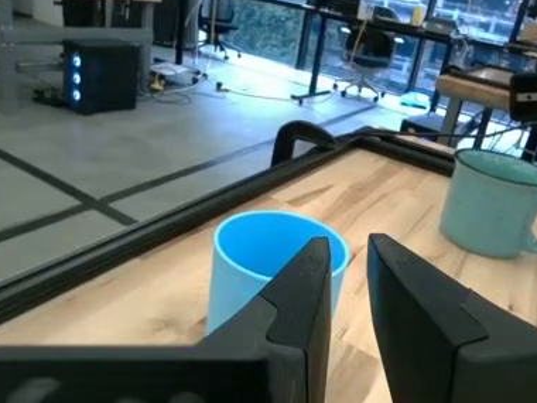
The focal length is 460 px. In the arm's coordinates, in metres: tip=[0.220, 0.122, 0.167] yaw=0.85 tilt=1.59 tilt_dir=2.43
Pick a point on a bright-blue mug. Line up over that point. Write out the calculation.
Bright-blue mug: pixel (260, 236)
Where the gripper would land: below the image
Error right in the image ≈ -0.025 m
Error up in the image ≈ 0.198 m
Image right, in the arm's axes = (cos(yaw), sin(yaw)) = (cos(0.85), sin(0.85)) = (0.660, 0.751)
Image up, in the arm's axes = (-sin(yaw), cos(yaw)) = (-0.751, 0.660)
Move = error right · image right + error up · image up = -0.025 · (0.660, 0.751) + 0.198 · (-0.751, 0.660) = (-0.165, 0.112) m
New position = tip + move = (0.220, 0.122) + (-0.165, 0.112) = (0.055, 0.234) m
Distance to move = √((-0.165)² + 0.112²) = 0.199 m
Lined up to begin with (within 0.02 m)? 0.199 ≥ 0.02, so no
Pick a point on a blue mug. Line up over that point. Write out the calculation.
Blue mug: pixel (499, 197)
Where the gripper would land: below the image
Error right in the image ≈ 0.218 m
Error up in the image ≈ 0.362 m
Image right, in the arm's axes = (cos(yaw), sin(yaw)) = (cos(0.85), sin(0.85)) = (0.660, 0.751)
Image up, in the arm's axes = (-sin(yaw), cos(yaw)) = (-0.751, 0.660)
Move = error right · image right + error up · image up = 0.218 · (0.660, 0.751) + 0.362 · (-0.751, 0.660) = (-0.128, 0.403) m
New position = tip + move = (0.220, 0.122) + (-0.128, 0.403) = (0.092, 0.525) m
Distance to move = √((-0.128)² + 0.403²) = 0.423 m
Lined up to begin with (within 0.02 m)? 0.423 ≥ 0.02, so no
